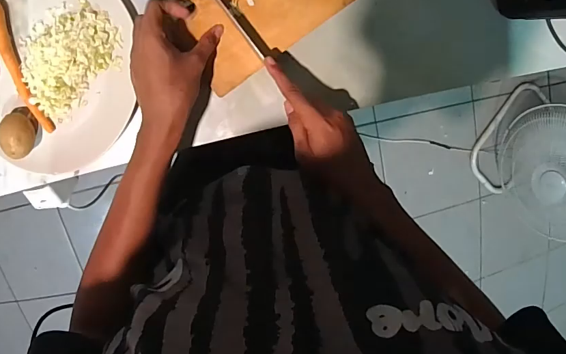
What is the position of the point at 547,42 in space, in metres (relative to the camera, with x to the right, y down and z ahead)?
(0.391, -0.195, 0.510)

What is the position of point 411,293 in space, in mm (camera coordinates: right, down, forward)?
(88, 81, 274)

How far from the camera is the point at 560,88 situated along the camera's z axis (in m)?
1.569

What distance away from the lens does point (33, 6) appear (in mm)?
417

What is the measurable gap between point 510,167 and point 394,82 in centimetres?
112.3

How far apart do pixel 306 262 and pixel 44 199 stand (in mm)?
533

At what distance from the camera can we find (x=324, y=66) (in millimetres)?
489

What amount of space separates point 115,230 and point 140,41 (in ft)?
0.630

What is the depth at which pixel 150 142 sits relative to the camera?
0.398 metres

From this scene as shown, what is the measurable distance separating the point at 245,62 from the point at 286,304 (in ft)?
0.980

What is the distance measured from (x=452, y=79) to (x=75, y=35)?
0.484m

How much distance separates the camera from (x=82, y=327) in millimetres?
370

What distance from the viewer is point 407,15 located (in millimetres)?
486

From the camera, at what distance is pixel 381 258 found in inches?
12.39

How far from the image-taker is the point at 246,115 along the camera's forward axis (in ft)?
1.640

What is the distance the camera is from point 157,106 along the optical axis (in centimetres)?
39.4

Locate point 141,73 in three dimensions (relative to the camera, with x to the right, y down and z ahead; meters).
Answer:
(-0.141, -0.102, 0.395)
